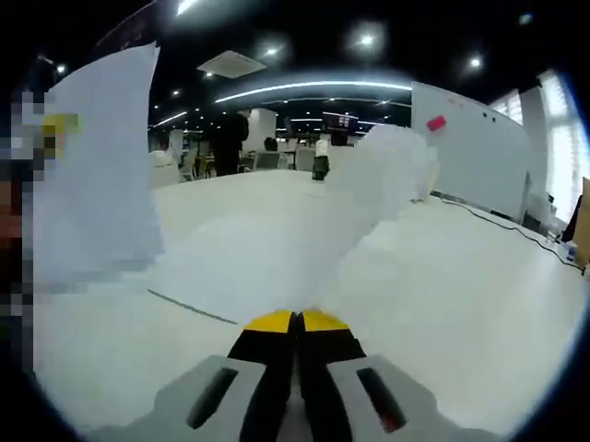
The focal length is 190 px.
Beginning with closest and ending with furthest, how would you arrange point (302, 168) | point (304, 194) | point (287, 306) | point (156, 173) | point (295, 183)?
point (287, 306) → point (304, 194) → point (295, 183) → point (156, 173) → point (302, 168)

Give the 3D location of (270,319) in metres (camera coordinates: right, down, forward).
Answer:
(-0.014, 0.053, 0.097)

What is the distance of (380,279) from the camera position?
17.1cm

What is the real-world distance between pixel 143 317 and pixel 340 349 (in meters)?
0.14

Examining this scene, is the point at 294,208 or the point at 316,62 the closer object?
the point at 294,208

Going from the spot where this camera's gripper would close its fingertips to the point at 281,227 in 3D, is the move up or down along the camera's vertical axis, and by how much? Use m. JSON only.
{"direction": "up", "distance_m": 0.049}

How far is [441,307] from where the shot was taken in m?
0.12

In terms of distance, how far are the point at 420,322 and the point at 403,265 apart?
0.09m

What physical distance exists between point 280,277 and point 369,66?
12.807ft

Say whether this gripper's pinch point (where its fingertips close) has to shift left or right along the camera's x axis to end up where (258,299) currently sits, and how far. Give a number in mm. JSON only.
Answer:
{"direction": "left", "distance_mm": 40}

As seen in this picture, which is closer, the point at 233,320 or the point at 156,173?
the point at 233,320

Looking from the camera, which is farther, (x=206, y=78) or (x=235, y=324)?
(x=206, y=78)

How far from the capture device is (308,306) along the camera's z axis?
0.14m

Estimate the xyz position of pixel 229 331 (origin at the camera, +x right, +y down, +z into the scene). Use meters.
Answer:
(-0.043, 0.070, 0.106)

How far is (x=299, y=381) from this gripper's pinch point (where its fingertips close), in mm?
59

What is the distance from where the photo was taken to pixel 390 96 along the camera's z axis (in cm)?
363.2

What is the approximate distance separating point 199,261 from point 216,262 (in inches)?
0.73

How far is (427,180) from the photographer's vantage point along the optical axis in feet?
1.82

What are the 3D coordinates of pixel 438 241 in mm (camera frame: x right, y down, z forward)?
(239, 30, 261)

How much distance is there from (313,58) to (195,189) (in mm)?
3481

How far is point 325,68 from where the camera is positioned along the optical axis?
9.199 feet

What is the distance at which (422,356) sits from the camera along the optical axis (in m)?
0.08

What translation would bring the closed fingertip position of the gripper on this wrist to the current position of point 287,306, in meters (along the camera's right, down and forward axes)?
(-0.018, 0.006, 0.007)

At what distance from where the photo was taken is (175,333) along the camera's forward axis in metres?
0.09

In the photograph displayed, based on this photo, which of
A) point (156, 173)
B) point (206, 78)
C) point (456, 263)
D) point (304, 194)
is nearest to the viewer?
point (456, 263)

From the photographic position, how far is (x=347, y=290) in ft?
0.51

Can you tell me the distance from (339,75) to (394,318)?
430.3cm
